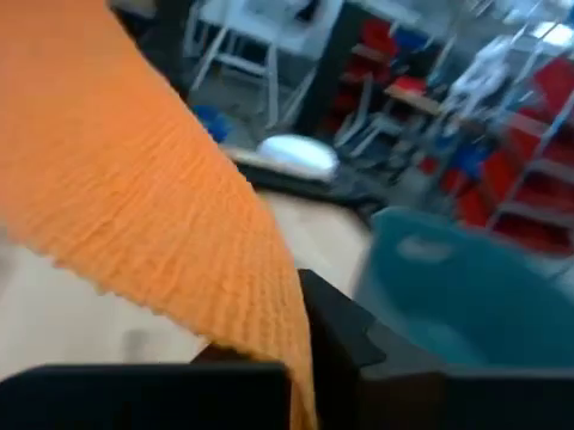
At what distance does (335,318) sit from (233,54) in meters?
4.763

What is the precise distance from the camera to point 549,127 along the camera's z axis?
257.8 cm

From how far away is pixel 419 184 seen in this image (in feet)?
12.924

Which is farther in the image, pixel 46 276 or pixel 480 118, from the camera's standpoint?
pixel 480 118

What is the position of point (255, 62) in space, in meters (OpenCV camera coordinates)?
(-0.376, -1.765, 4.472)

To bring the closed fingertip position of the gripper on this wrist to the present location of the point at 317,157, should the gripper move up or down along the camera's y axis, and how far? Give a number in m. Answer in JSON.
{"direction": "up", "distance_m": 0.303}

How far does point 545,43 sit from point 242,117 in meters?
2.666

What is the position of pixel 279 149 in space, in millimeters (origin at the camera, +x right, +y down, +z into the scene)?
(-40, -303, 1811)

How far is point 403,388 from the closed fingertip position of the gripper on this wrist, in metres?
0.064

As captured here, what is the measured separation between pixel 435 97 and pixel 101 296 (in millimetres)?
3914

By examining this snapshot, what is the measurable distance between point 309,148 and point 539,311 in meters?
1.656

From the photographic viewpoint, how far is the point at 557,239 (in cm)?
317.9

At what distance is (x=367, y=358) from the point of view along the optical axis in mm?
62

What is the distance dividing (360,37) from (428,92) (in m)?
0.922

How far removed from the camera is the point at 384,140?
149.01 inches

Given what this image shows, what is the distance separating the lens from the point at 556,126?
8.426 ft

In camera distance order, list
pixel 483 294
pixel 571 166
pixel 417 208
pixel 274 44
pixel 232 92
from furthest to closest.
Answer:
pixel 232 92
pixel 274 44
pixel 417 208
pixel 571 166
pixel 483 294

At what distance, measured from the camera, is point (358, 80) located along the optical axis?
13.422 feet

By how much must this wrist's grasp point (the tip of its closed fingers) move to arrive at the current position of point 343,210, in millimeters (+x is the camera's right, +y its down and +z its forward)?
(96, -26, 585)

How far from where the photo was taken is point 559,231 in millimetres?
3204

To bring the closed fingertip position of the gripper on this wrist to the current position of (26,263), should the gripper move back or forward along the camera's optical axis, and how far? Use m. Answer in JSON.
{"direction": "forward", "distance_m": 0.197}

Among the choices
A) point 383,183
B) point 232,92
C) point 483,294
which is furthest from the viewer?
point 232,92

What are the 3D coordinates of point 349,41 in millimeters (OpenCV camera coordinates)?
(634, -1783, 4025)

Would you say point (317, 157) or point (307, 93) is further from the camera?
point (307, 93)

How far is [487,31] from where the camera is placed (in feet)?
14.549

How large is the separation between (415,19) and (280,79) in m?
1.655

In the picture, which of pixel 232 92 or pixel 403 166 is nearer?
pixel 403 166
